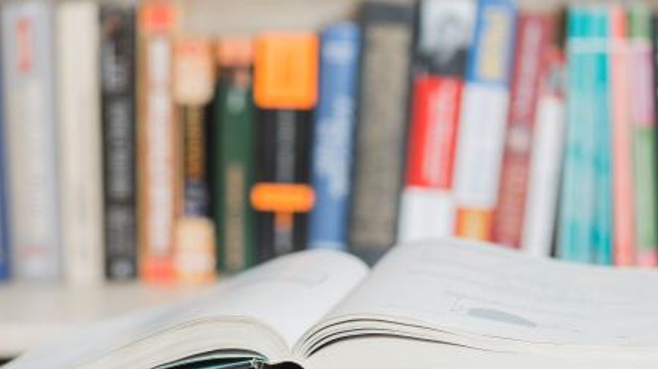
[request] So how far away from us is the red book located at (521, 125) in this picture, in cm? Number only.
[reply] 112.9
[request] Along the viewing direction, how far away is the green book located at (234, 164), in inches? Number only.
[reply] 45.5
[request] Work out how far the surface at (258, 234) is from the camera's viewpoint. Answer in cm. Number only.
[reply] 116.0
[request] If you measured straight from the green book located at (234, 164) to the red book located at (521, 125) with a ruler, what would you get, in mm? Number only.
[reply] 247
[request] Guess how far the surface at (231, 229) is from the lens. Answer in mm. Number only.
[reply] 1167
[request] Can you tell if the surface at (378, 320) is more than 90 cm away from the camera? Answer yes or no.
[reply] No
